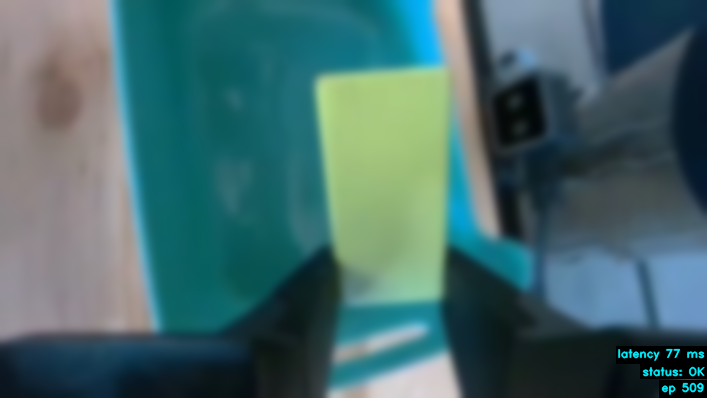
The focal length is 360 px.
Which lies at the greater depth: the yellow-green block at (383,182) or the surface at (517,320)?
yellow-green block at (383,182)

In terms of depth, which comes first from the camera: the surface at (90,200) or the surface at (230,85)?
surface at (90,200)

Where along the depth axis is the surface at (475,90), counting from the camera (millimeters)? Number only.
260

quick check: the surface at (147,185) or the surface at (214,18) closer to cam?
surface at (147,185)

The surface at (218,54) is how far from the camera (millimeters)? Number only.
197

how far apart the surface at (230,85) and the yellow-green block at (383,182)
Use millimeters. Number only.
147

